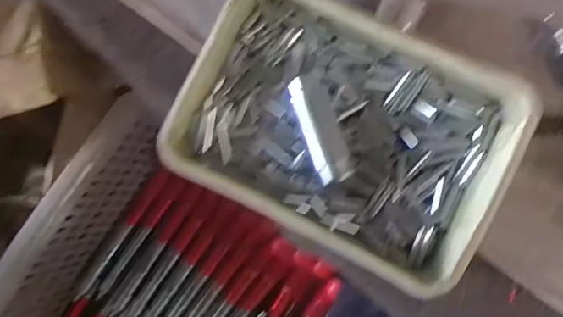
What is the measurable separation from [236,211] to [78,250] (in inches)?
10.81

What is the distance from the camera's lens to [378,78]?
12.84 inches

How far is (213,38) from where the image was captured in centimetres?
30.9

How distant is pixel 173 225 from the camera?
0.88 m

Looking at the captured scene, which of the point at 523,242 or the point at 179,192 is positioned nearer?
the point at 523,242

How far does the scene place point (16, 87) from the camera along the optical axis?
0.55 meters

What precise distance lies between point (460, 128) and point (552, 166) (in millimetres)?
68

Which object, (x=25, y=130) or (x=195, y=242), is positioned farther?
(x=195, y=242)

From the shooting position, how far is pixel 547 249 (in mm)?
325

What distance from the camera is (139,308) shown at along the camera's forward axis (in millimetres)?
882

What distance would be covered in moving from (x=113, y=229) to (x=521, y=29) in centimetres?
75.5

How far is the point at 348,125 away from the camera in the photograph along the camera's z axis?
1.098 ft

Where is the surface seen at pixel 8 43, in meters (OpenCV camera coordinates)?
(-0.317, -0.133, 0.560)

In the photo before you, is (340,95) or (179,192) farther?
(179,192)

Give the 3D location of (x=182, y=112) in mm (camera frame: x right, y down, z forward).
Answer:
(-64, -30, 313)

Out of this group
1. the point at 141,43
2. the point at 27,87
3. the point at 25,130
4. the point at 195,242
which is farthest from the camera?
the point at 195,242

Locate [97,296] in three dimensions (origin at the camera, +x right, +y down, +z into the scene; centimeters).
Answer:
(-34.3, 25.7, 90.3)

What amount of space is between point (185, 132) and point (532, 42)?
0.23m

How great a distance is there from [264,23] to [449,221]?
0.18 m

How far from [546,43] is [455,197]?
0.377 ft

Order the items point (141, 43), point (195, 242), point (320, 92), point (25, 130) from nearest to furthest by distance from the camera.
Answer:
point (320, 92)
point (141, 43)
point (25, 130)
point (195, 242)

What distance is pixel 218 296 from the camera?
858 mm

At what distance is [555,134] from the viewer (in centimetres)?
32.3
